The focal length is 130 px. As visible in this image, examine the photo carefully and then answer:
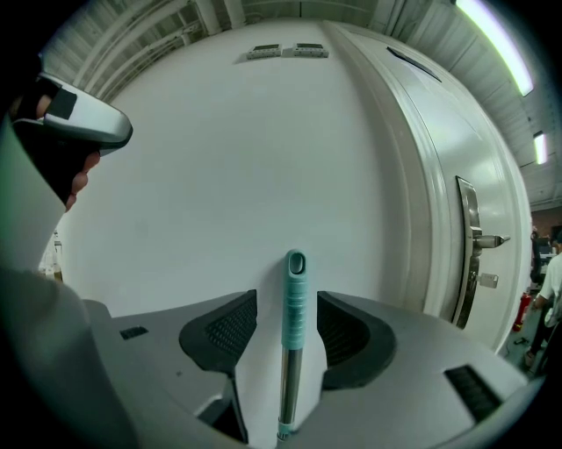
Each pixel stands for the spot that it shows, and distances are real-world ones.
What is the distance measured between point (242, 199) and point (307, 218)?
76 millimetres

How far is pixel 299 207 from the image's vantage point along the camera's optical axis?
0.464 feet

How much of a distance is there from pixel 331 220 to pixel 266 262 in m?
0.083

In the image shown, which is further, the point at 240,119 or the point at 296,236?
the point at 240,119

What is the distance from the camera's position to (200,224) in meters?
0.145

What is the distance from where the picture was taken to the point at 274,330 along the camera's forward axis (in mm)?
126

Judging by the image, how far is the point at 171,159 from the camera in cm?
16.0

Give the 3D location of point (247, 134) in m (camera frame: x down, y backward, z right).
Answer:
(-0.121, -0.156, -0.050)

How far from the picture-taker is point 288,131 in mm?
153

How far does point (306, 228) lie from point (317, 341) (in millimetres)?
134

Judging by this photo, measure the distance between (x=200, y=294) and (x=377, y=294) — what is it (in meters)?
0.211

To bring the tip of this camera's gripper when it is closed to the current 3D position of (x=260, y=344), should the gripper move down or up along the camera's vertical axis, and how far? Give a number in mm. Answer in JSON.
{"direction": "down", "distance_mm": 89}

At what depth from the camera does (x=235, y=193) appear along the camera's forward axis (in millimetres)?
147

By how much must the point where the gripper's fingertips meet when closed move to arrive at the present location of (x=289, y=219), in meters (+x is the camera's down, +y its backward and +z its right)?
(-0.058, -0.034, 0.013)

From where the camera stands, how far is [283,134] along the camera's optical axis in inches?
6.02

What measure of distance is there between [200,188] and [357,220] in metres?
0.194

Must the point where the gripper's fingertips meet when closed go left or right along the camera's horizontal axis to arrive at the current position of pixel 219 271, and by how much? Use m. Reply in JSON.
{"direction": "left", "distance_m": 0.066}

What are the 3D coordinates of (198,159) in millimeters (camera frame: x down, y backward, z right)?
(-91, -156, -120)

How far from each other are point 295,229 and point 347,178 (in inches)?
3.39

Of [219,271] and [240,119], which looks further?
[240,119]

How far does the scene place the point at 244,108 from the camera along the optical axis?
0.163 metres

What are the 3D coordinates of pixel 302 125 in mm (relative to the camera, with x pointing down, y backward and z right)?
(-133, -154, 25)

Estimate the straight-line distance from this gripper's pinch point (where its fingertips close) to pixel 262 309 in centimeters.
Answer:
4.9

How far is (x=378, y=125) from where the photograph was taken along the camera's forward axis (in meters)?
0.149
